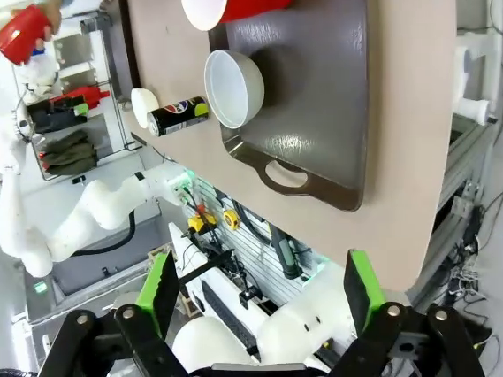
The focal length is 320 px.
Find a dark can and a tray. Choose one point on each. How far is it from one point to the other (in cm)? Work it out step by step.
Dark can: at (186, 113), depth: about 58.7 cm
Tray: at (306, 47), depth: about 36.3 cm
Gap in the image plane: about 19.5 cm
Depth gap = 58.7 - 36.3 = 22.4 cm
Total distance = sqrt(gap in the image plane^2 + depth gap^2) = sqrt(19.5^2 + 22.4^2) = 29.7 cm
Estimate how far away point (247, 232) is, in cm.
99.2
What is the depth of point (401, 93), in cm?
29.1
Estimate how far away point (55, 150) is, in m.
3.619
